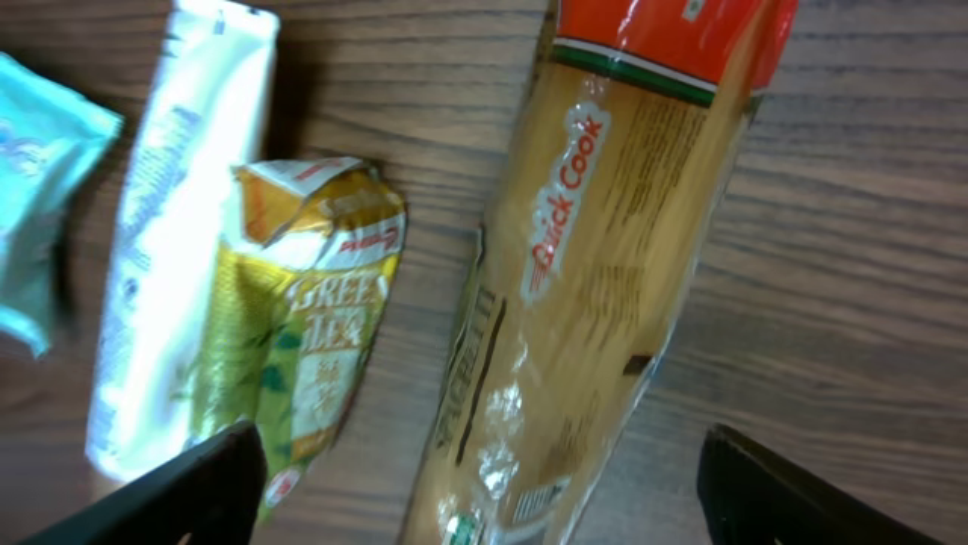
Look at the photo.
best vertical move in the frame to get closer to the green packet at [58, 129]: up
Compared with the white tube at [200, 137], the jaws are further to the right in the image.
Increasing the gripper's distance from the green packet at [58, 129] requires a lateral move to the right.
